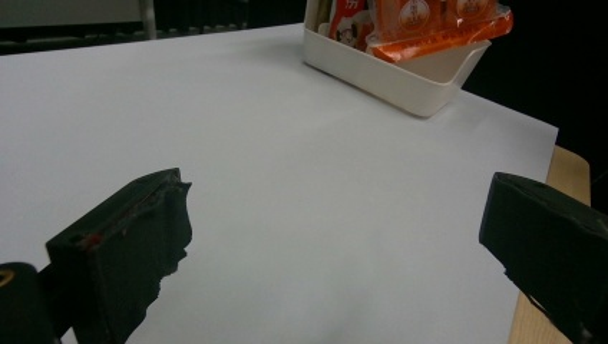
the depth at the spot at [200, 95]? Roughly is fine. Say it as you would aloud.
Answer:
Thirty-four centimetres.
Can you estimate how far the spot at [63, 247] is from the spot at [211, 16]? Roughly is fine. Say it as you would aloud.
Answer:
Two hundred seventy-four centimetres.
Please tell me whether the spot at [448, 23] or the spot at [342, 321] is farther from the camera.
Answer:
The spot at [448, 23].
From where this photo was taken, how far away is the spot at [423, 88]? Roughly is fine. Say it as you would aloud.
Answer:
Thirty-seven centimetres.
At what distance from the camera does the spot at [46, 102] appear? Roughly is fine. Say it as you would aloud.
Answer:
Twenty-seven centimetres.
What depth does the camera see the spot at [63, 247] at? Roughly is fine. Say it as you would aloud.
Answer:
Five centimetres.
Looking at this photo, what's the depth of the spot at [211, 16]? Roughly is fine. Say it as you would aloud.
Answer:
Two hundred forty-one centimetres.
